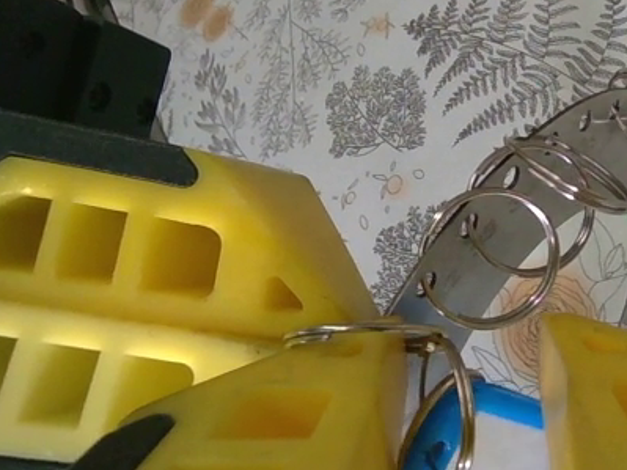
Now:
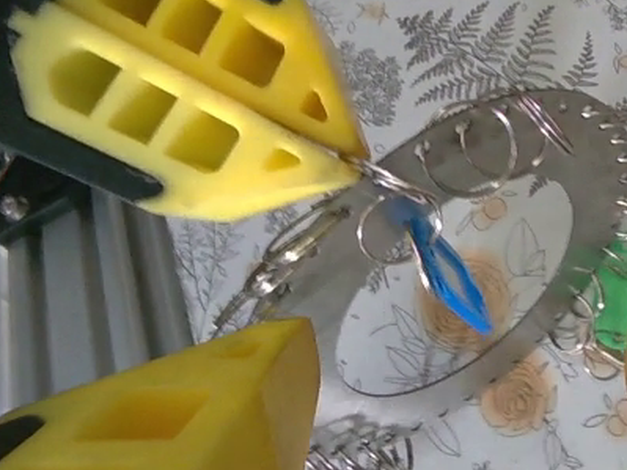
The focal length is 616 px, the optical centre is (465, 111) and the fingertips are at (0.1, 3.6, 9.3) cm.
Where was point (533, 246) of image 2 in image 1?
[608, 242]
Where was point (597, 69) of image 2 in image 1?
out of view
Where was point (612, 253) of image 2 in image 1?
out of view
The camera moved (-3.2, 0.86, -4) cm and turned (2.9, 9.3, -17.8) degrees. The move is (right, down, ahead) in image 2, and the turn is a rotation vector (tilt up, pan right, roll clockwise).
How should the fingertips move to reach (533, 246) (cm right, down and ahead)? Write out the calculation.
Match in image 1: (608, 242)
Lens distortion: small
Without the rotation = (608, 242) rotated by (-2.9, -9.3, 17.8) degrees = (457, 294)
Shift in x = 457 - 533 = -76 px
Pixels from centre = 457 - 465 = -8 px
Depth = (focal length × move right - pixels from centre × move ahead) / shift = (616 × (-3.2) - (-8) × (-4)) / (-76) = (-1971.2 - 32) / (-76) = -2003.2 / (-76) = 26.4 cm
Right of the camera = (x - centre x) × depth / focal length = (533 - 465) × 26.4 / 616 = 2.9 cm
Down from the camera = (y - centre y) × depth / focal length = (246 - 111) × 26.4 / 616 = 5.8 cm
Offset = (right, down, depth) - fingertips = (2.9, 5.8, 26.4) - (0.1, 3.6, 9.3) = (2.8, 2.2, 17.1) cm
If I closed now, would that point be between the fingertips? no
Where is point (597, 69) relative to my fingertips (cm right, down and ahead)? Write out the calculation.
Match in image 1: out of view, so can't triangulate
Estimated depth ≈ 30.7 cm
Right of the camera = (x - centre x) × depth / focal length = (597 - 465) × 30.7 / 616 = 6.6 cm
Down from the camera = (y - centre y) × depth / focal length = (69 - 111) × 30.7 / 616 = -2.1 cm
Offset = (right, down, depth) - fingertips = (6.6, -2.1, 30.7) - (0.1, 3.6, 9.3) = (6.5, -5.7, 21.4) cm
If I closed now, would that point be between the fingertips? no
